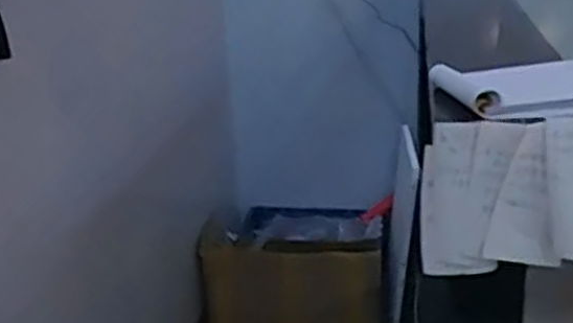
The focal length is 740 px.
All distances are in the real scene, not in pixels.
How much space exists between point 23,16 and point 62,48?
0.518 feet

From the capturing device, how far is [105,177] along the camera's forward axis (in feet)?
5.01

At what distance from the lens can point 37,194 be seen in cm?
134.1

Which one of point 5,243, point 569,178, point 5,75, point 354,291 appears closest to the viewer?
point 569,178

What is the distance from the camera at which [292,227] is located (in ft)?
8.24

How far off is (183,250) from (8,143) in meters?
0.74

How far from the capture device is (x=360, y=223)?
2.45 meters

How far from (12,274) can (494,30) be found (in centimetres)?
178.9

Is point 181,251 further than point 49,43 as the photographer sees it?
Yes

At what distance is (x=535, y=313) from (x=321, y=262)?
1.17 metres

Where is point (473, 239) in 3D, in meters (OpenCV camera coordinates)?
(0.178, 0.075, 0.741)

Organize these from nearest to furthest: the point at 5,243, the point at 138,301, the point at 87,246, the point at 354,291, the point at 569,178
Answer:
the point at 569,178 → the point at 5,243 → the point at 87,246 → the point at 138,301 → the point at 354,291

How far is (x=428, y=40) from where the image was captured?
2498 mm

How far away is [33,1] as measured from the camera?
3.758ft

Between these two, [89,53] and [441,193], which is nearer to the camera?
[441,193]

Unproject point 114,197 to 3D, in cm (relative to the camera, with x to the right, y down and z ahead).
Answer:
(-37.2, 7.7, 157.5)

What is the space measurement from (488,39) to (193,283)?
4.250 ft

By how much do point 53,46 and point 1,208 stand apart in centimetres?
29.6

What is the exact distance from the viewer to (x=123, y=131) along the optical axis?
61.34 inches

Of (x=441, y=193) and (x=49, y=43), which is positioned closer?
(x=441, y=193)

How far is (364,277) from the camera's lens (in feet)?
6.74

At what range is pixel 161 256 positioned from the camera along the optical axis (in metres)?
1.78

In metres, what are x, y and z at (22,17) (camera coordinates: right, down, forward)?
(-0.410, -0.224, 1.111)
